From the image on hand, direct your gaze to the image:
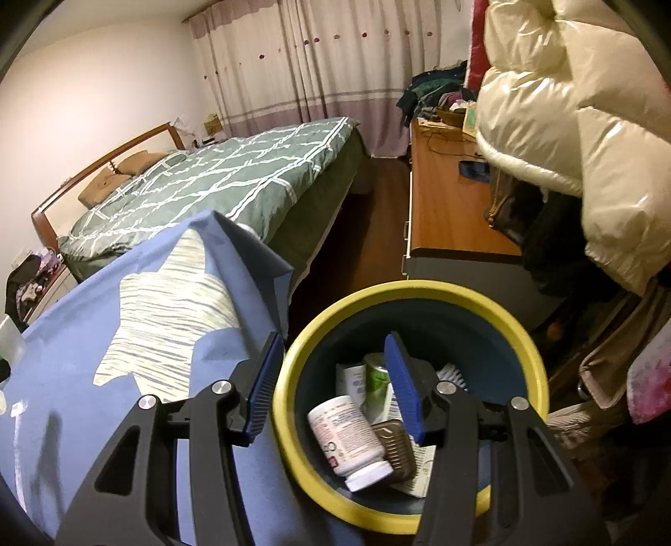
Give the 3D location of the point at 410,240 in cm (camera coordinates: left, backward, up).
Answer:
(-16.8, -53.7, 7.6)

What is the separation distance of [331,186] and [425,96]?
43.28 inches

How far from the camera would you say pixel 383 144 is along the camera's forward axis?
96.40 inches

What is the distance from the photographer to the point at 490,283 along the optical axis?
472 millimetres

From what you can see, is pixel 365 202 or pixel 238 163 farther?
pixel 365 202

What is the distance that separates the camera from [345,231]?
66.88 inches

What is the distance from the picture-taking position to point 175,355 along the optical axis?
6.93 inches

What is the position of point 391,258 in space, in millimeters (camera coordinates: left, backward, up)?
(-331, -1434, 95)

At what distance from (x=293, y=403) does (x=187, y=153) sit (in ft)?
8.841

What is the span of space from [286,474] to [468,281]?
48.8cm

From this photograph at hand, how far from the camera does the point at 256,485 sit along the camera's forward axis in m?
0.105

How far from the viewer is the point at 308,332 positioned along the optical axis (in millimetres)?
231

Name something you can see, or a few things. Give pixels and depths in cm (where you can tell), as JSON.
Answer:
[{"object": "worktop", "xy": [62, 399]}, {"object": "white pill bottle", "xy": [347, 437], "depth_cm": 18.4}, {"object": "green can", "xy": [377, 378], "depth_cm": 26.0}, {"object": "bin", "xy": [420, 289], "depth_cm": 25.2}, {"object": "brown container", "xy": [396, 445], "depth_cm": 19.1}]

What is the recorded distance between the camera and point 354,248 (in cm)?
154.9

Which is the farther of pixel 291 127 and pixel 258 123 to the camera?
pixel 258 123

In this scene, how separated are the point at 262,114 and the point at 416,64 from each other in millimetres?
1821

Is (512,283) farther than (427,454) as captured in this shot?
Yes

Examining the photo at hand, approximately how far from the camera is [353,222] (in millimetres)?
1764
